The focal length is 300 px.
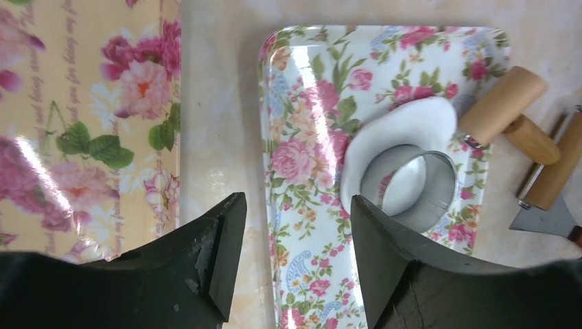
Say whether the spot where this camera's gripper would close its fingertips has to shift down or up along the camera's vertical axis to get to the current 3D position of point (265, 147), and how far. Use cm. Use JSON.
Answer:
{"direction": "up", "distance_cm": 3.1}

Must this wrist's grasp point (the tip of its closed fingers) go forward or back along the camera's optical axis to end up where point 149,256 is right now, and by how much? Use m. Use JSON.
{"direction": "back", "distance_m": 0.080}

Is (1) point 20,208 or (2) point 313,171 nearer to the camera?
(1) point 20,208

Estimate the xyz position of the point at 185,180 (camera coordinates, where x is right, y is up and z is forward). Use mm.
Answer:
(-72, -11, 195)

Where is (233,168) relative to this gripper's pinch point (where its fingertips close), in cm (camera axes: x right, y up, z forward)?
(-4.3, 1.7, 5.4)

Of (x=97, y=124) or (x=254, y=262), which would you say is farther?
(x=254, y=262)

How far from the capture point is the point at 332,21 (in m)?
0.20

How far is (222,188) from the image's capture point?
205 mm

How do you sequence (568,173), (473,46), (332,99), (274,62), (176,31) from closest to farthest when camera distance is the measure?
(176,31)
(274,62)
(332,99)
(473,46)
(568,173)

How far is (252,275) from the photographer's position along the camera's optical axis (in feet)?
0.77

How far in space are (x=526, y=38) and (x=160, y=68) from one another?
30.9 cm

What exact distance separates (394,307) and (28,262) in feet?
0.26

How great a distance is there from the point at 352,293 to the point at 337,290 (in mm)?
18

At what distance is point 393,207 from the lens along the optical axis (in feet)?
0.84

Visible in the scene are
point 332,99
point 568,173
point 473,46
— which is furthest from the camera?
point 568,173

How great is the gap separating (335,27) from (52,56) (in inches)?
6.08

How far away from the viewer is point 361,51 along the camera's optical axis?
20.9 centimetres

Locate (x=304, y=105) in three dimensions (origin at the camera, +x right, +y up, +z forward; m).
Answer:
(0.006, 0.041, 0.206)

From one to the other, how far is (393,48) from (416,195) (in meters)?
0.13

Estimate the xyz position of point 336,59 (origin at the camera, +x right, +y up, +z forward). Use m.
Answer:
(0.028, 0.073, 0.204)

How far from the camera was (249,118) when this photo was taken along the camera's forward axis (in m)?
0.20

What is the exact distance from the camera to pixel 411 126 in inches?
9.16

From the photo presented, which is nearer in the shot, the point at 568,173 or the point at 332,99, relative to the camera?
the point at 332,99

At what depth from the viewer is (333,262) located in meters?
0.26

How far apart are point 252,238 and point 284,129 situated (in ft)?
0.28

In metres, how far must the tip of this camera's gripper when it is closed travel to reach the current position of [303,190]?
0.08

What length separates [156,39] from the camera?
0.16 metres
